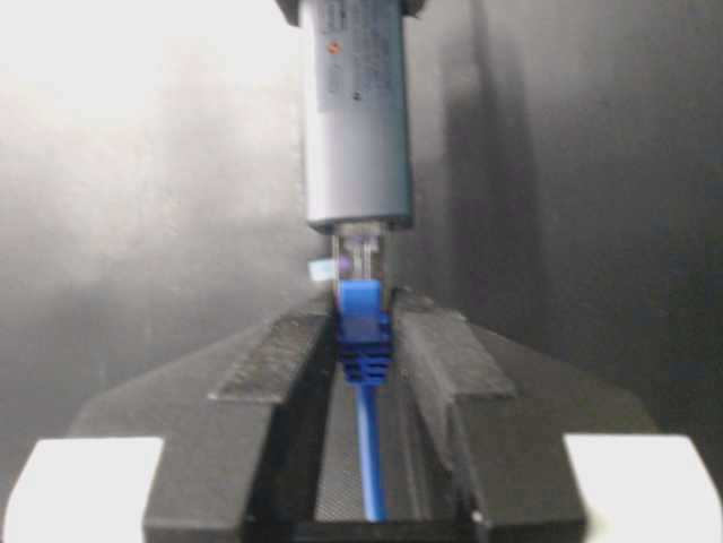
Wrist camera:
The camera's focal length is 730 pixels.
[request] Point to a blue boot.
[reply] (362, 330)
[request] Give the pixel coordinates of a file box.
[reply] I don't see a file box.
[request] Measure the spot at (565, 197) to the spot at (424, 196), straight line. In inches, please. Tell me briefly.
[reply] Looks like 1.7 inches.
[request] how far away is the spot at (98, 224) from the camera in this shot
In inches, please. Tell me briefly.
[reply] 9.6 inches.
